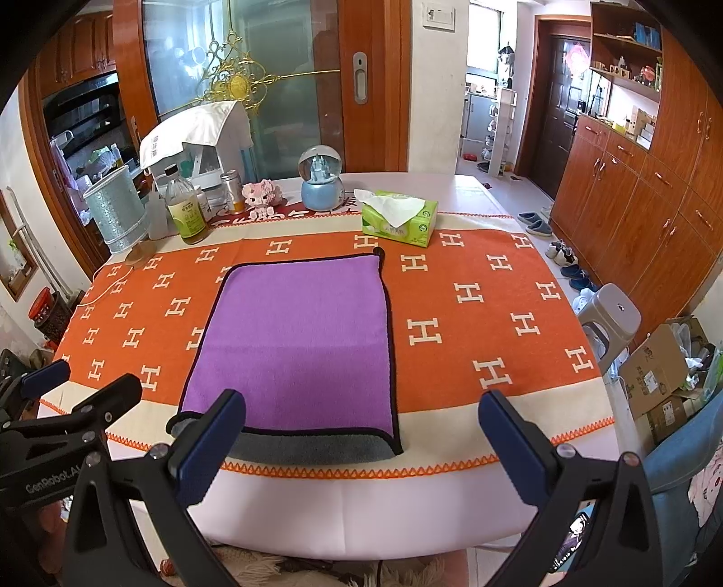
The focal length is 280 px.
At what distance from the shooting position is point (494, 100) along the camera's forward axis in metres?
2.24

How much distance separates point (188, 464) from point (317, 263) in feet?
1.44

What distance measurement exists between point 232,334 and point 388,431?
267 millimetres

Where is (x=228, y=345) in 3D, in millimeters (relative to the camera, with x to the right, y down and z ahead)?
(-199, 51, 376)

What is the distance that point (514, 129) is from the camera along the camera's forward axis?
224.7cm

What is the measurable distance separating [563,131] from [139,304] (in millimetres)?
3405

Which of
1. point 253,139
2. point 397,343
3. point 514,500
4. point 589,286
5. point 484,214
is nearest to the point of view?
point 514,500

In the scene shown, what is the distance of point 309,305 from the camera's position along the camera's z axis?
16.61 inches

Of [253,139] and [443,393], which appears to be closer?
[443,393]

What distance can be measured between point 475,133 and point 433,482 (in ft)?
11.55

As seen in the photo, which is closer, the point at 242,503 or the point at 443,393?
the point at 242,503

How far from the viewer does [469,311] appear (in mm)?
412

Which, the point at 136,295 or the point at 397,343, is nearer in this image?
the point at 397,343

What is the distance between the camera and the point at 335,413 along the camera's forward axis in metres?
0.31

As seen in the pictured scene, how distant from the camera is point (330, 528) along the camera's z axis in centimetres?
22.8

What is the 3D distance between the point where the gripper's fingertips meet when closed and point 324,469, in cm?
20.8

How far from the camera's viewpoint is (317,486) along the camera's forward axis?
0.26m

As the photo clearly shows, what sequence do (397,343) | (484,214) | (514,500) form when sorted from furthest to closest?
1. (484,214)
2. (397,343)
3. (514,500)

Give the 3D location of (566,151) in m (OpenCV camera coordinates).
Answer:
(2.060, -1.615, 1.866)

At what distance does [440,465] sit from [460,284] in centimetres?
29.5

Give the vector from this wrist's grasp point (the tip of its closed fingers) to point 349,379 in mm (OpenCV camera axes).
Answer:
(-18, 51, 213)

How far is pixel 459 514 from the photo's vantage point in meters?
0.23

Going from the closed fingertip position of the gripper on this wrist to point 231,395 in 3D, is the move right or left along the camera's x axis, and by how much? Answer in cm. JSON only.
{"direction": "left", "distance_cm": 5.6}

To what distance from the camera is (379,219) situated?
49.7 cm

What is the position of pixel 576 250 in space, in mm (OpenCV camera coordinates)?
(1614, -453, 1593)

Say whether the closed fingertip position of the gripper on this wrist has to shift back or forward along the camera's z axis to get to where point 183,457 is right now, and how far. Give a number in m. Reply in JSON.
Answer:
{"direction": "back", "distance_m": 0.064}

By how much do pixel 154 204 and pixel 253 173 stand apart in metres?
0.35
